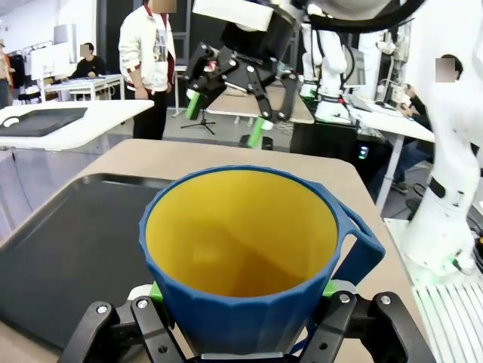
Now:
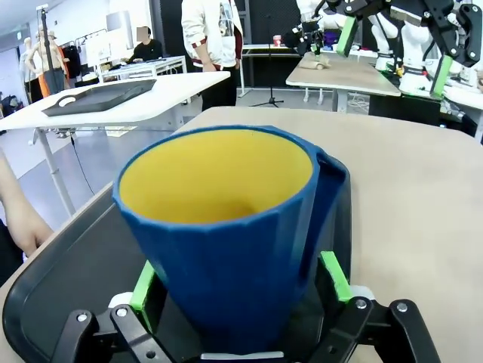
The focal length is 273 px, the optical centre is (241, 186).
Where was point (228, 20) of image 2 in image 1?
[162, 46]
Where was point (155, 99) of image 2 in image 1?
[86, 127]
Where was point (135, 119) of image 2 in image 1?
[67, 147]
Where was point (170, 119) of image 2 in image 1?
[98, 144]
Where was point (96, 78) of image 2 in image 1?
[39, 92]
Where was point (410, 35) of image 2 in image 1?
[329, 65]
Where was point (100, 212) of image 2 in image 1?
[37, 223]
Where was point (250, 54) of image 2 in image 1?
[186, 75]
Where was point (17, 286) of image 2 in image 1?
out of view
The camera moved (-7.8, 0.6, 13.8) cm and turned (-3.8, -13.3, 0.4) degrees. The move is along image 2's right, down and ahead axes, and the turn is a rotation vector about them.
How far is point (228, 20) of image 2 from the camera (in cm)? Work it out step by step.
Same point in image 1: (162, 46)
Lens distortion: too large to triangulate
Depth: about 162.3 cm
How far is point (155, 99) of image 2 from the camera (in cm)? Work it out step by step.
Same point in image 1: (86, 127)
Lens distortion: too large to triangulate
Depth: about 74.8 cm
